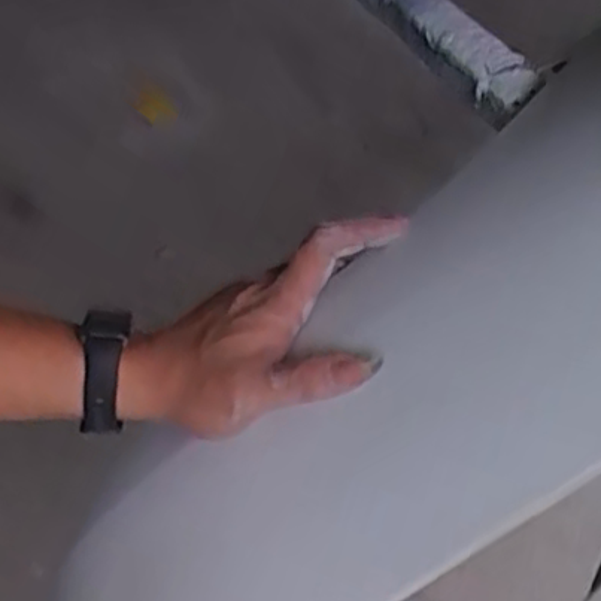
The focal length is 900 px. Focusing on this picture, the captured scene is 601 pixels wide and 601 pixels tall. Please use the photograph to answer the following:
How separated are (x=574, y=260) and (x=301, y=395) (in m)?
0.192

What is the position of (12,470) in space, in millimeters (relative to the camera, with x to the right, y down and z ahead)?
(-437, 261, 1418)

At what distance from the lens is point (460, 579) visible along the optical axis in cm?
109.7

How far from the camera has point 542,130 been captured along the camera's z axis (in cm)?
48.8

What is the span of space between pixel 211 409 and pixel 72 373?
0.229ft

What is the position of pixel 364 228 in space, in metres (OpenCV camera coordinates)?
(0.032, -0.035, 0.441)

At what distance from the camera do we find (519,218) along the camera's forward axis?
51.4 cm

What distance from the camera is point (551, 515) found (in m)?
1.016

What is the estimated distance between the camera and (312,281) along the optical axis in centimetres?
44.4

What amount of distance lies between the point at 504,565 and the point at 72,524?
0.685 meters

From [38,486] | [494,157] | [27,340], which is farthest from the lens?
[38,486]

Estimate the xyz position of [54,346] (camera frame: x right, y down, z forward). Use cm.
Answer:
(-11.7, 2.2, 44.3)

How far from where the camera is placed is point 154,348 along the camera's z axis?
1.493ft

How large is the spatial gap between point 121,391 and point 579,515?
70.0 cm

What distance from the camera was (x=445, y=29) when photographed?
0.524 meters

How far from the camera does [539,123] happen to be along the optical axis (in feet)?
1.607

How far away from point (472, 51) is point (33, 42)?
4.768 ft

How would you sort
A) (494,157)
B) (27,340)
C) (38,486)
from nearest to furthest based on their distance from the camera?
(27,340), (494,157), (38,486)

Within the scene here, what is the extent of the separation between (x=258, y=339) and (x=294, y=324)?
0.020m

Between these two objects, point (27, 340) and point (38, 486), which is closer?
point (27, 340)

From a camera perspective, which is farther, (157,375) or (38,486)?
(38,486)

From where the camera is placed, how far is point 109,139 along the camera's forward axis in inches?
65.64
